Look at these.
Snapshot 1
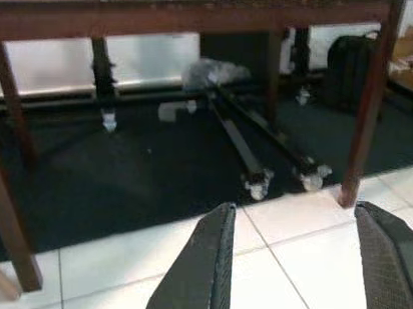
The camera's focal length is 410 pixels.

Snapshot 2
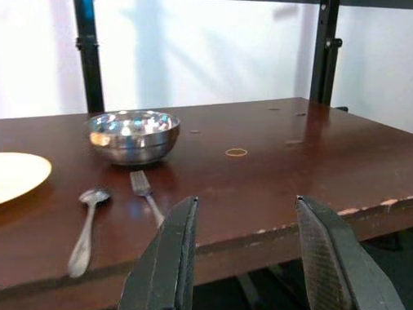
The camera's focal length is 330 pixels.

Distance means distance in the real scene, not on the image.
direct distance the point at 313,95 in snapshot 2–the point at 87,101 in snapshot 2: 31.0 inches
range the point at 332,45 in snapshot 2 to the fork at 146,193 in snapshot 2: 38.1 inches
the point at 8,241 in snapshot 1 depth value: 34.4 inches
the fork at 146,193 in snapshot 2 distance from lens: 17.7 inches
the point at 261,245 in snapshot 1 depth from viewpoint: 41.9 inches
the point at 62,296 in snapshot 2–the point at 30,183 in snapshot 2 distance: 8.1 inches
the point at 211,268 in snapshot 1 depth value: 3.1 inches
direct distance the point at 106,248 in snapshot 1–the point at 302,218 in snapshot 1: 21.2 inches
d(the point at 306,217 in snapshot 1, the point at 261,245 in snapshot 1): 7.1 inches
